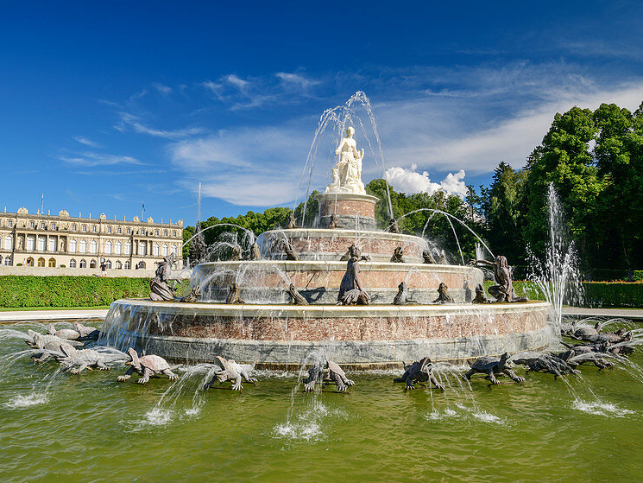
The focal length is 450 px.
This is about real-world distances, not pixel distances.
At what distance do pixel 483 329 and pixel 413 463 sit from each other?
24.5 feet

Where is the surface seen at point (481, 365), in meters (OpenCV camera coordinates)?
(3.96, 3.11, 11.67)

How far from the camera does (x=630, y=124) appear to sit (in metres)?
44.9

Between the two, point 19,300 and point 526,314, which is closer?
point 526,314

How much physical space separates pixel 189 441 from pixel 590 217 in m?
45.5

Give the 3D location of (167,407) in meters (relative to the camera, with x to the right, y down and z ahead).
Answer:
(-3.20, 3.41, 8.96)

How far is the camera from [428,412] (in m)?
9.07

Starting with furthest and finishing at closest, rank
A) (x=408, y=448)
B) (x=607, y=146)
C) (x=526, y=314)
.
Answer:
1. (x=607, y=146)
2. (x=526, y=314)
3. (x=408, y=448)

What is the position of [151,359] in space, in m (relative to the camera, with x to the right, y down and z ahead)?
(-4.38, 3.01, 11.13)

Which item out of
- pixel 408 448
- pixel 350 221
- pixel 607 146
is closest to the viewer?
pixel 408 448

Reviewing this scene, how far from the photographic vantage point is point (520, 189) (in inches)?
2440

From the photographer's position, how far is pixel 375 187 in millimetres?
67511

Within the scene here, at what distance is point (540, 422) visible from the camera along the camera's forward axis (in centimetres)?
873

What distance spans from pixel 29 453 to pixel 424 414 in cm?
690

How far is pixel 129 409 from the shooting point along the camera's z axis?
28.7 feet

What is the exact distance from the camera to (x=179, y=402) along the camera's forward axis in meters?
9.34

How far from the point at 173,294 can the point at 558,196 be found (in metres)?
41.4

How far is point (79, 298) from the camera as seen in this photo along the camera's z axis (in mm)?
33068

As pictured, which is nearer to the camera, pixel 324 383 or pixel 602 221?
pixel 324 383

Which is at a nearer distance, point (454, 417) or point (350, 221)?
point (454, 417)

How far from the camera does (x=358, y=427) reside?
317 inches

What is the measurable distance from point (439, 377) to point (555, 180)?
3991 cm

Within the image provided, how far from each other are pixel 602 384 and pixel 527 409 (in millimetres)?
3756
